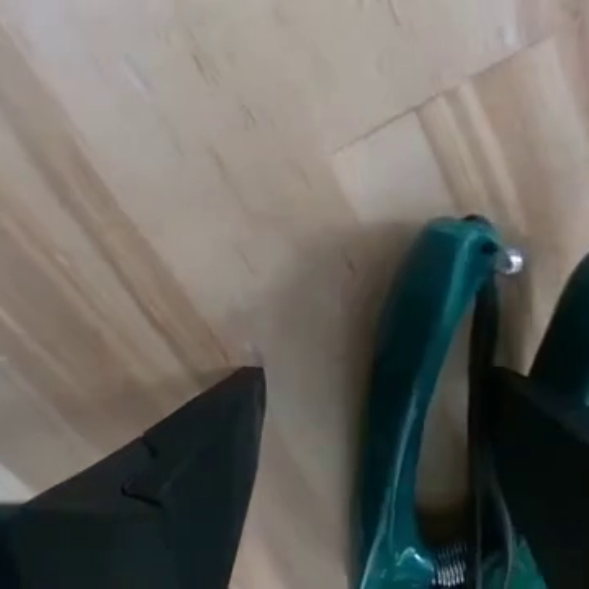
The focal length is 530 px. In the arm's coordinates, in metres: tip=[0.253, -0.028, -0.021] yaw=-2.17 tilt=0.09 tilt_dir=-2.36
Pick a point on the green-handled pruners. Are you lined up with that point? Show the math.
Green-handled pruners: at (414, 426)
Where the gripper would land: (382, 385)
Gap right in the image ≈ 0.005 m
Gap up in the image ≈ -0.002 m
Image right, in the arm's axes = (cos(yaw), sin(yaw)) = (cos(-2.17), sin(-2.17)) = (-0.564, -0.826)
Image up, in the arm's axes = (-sin(yaw), cos(yaw)) = (0.826, -0.564)
Move = gap right · image right + gap up · image up = 0.005 · (-0.564, -0.826) + (-0.002) · (0.826, -0.564) = (-0.004, -0.003) m
Goal = tip + move = (0.253, -0.028) + (-0.004, -0.003) = (0.249, -0.031) m
Length of the move = √((-0.004)² + (-0.003)²) = 0.005 m
Lined up (within 0.02 m)? 0.005 < 0.02, so yes
